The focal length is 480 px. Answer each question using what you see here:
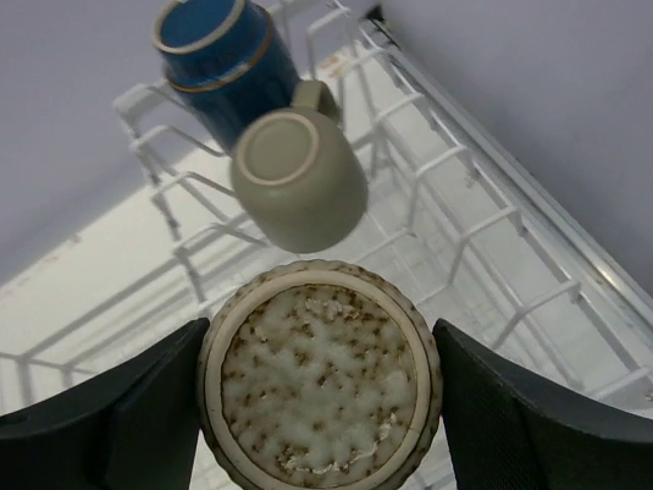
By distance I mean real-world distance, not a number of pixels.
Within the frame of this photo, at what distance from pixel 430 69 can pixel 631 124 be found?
0.940 ft

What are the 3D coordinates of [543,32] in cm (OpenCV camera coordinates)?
(16.8, -16.4, 37.4)

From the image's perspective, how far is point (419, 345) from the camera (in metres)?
0.119

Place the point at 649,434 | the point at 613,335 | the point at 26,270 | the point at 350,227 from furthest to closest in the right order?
1. the point at 26,270
2. the point at 613,335
3. the point at 350,227
4. the point at 649,434

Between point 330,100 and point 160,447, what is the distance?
20.5cm

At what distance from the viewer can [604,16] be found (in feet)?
1.023

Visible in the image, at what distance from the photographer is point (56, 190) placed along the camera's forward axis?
596 millimetres

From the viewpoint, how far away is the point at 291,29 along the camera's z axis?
59.4 centimetres

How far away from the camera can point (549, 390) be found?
8.6cm

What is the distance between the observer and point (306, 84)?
25.0 cm

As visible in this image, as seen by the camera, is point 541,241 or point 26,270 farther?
point 26,270

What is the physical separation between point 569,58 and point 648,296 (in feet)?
0.753

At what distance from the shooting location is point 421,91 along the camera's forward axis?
1.857 ft

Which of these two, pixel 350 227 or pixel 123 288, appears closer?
pixel 350 227

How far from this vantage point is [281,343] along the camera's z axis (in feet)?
0.398

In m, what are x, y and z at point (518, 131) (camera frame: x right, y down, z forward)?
(0.195, -0.115, 0.491)

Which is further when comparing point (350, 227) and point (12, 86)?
point (12, 86)

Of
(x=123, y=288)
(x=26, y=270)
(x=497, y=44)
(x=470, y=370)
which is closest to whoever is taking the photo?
(x=470, y=370)

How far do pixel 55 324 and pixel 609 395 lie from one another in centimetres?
58.5

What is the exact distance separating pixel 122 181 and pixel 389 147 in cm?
35.0

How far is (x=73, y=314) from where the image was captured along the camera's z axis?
570 millimetres

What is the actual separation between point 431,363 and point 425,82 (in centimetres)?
50.8

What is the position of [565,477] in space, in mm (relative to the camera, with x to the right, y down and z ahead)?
(31, 30, 60)
